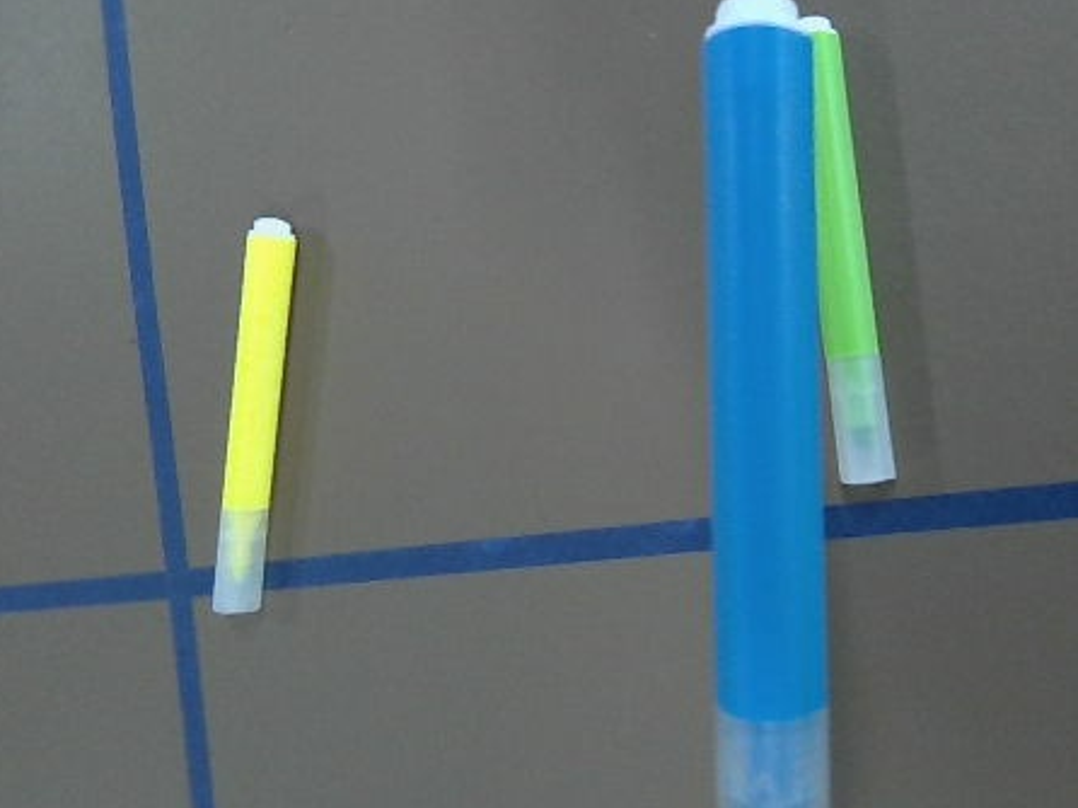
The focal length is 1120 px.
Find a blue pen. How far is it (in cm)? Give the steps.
Pixel: (767, 453)
Edges: (713, 429), (820, 427)
Size in pixels = sqrt((820 - 713)^2 + (429 - 427)^2) = 107 px
Real size: about 1.4 cm
Depth = focal length * real size / size in pixels = 1120 * 1.4 / 107 = 14.7 cm
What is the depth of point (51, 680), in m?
0.414
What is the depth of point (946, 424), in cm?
31.3
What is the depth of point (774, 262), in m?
0.144
